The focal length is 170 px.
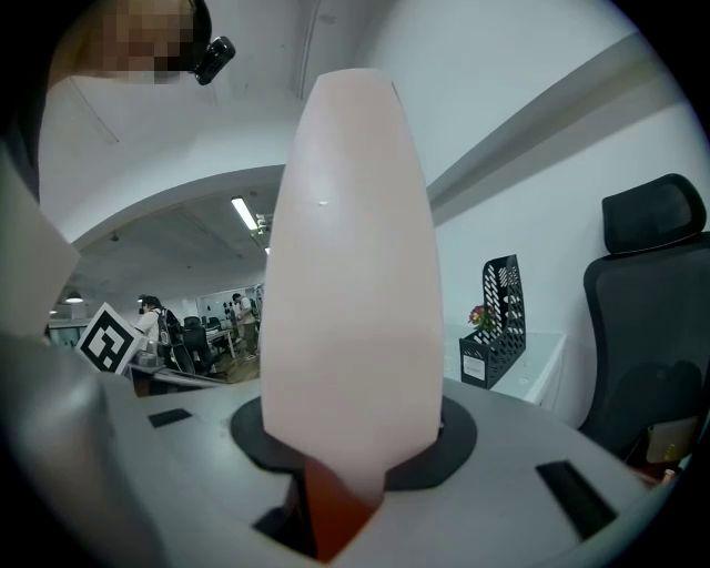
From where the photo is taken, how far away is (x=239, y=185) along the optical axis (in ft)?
3.93

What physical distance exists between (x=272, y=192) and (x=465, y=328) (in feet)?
11.08

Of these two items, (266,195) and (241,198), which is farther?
(266,195)

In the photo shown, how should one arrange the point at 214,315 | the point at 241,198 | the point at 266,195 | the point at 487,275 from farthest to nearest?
the point at 214,315 → the point at 266,195 → the point at 241,198 → the point at 487,275

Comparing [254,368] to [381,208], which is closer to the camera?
[381,208]

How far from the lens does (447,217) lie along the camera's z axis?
82.2 cm

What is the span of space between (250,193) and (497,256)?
344.6cm

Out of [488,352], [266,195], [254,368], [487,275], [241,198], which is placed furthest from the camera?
[254,368]

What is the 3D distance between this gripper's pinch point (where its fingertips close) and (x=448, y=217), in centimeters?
96.6

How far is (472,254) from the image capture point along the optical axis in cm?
72.7

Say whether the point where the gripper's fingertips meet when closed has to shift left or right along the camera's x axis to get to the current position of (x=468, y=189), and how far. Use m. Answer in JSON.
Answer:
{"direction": "right", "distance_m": 0.553}

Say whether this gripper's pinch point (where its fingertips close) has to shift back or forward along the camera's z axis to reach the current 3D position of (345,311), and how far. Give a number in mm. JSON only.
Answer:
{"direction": "back", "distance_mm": 64}

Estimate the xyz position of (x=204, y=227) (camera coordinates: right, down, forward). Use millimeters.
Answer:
(-3478, -1253, 2991)

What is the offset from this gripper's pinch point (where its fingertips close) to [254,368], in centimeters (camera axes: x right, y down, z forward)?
(-218.7, 183.5, 298.2)

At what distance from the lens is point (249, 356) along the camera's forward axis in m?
3.92

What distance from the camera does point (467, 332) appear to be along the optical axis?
70.5 centimetres

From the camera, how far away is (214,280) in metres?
4.39

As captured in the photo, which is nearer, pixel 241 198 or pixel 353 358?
pixel 353 358

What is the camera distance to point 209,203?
92.18 inches

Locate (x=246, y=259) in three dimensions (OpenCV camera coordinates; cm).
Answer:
(-354.1, -75.7, 488.4)

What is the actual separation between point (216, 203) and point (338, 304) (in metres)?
3.82

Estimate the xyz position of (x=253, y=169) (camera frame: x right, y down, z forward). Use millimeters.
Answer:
(-821, -911, 1075)

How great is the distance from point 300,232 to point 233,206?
3.90m

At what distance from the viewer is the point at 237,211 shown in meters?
2.65

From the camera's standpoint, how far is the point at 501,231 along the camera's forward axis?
56.1 centimetres

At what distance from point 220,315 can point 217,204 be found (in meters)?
3.51

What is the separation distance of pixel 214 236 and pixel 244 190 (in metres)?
2.19
